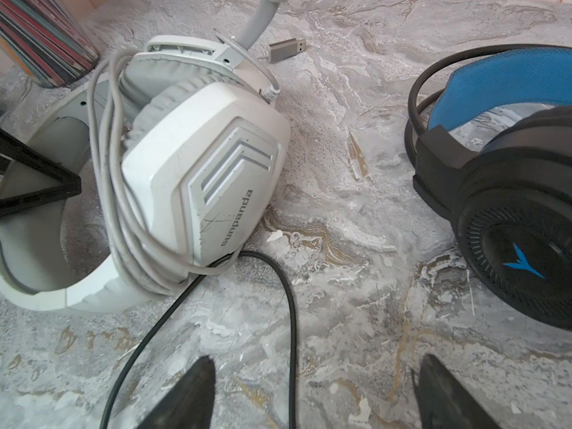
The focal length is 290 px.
Would a rightward swipe starting at the black headphones at (x=569, y=221), as seen by the camera, head toward the USB plug?

no

If the image were rotated 180 degrees in its own plane, which side of the USB plug would the black headphones at (x=569, y=221) be on, left or right?

left

Suppose a hand presses on the camera-view left side of the white headphones at (x=208, y=164) and shoves it sideways; will the white headphones at (x=208, y=164) go toward the gripper or away from the gripper?

toward the gripper

In a depth map coloured red for near and blue for far, would the USB plug be bluer than the white headphones at (x=208, y=164)?

yes

Going from the top of the image toward the bottom, which do you get to later: the USB plug or the black headphones at (x=569, y=221)?

the black headphones

